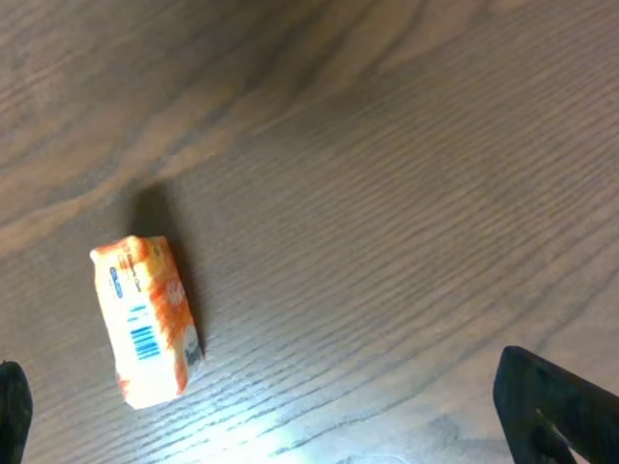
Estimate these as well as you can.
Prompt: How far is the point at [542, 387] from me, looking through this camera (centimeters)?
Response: The point at [542, 387] sits about 8.6 cm away.

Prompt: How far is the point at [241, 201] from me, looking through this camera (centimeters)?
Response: The point at [241, 201] sits about 25.3 cm away.

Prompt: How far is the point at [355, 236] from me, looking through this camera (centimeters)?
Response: The point at [355, 236] sits about 25.6 cm away.

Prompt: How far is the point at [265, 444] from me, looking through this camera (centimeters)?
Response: The point at [265, 444] sits about 25.2 cm away.

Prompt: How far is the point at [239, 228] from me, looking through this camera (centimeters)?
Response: The point at [239, 228] sits about 25.3 cm away.

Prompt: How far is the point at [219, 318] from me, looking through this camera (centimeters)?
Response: The point at [219, 318] sits about 25.2 cm away.

